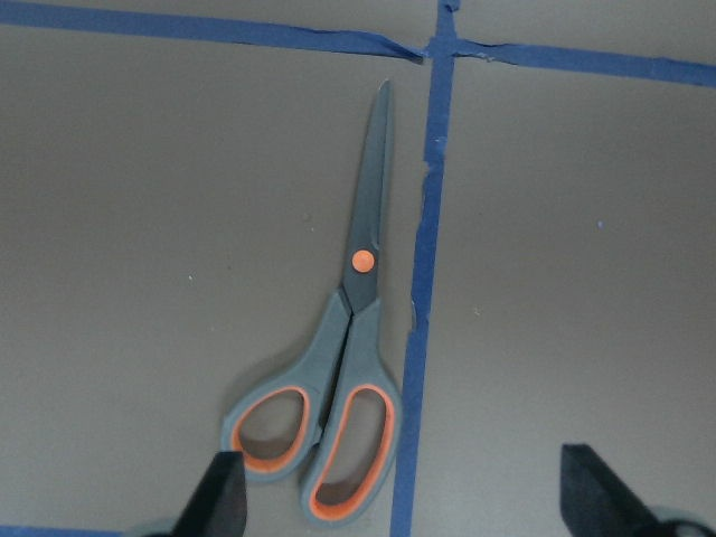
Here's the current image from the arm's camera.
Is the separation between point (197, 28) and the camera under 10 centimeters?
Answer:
No
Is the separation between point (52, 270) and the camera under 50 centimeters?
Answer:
Yes
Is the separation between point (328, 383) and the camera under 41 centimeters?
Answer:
Yes
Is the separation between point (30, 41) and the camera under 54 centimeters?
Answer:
Yes
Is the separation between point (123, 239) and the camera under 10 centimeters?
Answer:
No
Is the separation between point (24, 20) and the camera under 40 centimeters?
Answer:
Yes
